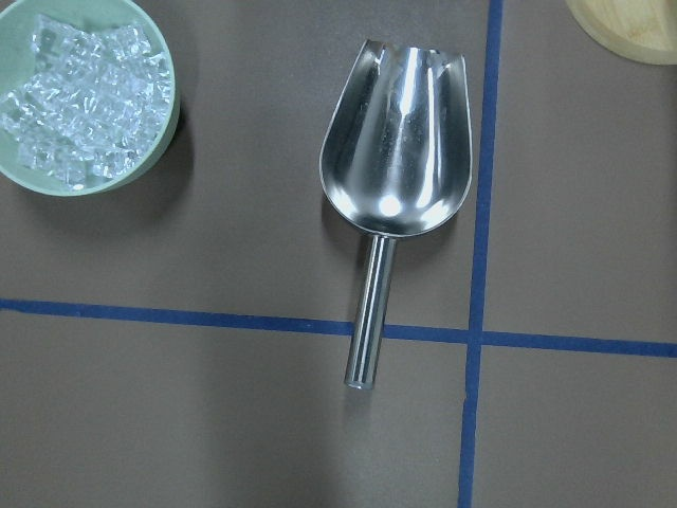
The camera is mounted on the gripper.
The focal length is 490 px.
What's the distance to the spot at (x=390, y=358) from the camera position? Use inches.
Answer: 13.7 in
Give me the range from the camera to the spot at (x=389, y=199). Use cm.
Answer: 32.2 cm
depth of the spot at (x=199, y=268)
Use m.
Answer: 0.354 m
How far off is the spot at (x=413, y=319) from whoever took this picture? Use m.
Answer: 0.347 m
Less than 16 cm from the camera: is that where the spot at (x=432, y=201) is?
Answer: No
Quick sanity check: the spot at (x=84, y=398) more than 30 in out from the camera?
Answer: No
